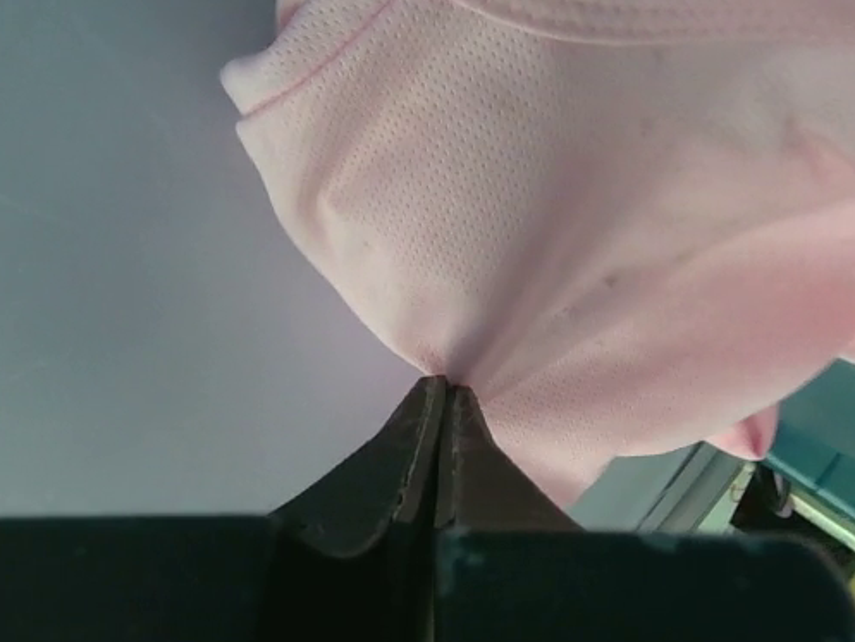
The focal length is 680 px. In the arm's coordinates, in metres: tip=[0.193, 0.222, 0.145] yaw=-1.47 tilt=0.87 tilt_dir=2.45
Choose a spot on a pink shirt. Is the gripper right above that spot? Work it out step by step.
Pink shirt: at (673, 171)
Going straight down, the gripper lands at: (481, 355)
Error right in the picture: about 0.005 m
Error up in the picture: about 0.022 m
Picture right, in the arm's axes = (cos(yaw), sin(yaw)) = (cos(-1.47), sin(-1.47)) = (0.101, -0.995)
Picture up, in the arm's axes = (-sin(yaw), cos(yaw)) = (0.995, 0.101)
Move = error right * picture right + error up * picture up = 0.005 * (0.101, -0.995) + 0.022 * (0.995, 0.101) = (0.022, -0.003) m
New position = tip + move = (0.193, 0.222) + (0.022, -0.003) = (0.215, 0.219) m
Length of the move = sqrt(0.022^2 + (-0.003)^2) = 0.022 m
Lined up (within 0.02 m)? 0.022 >= 0.02, so no
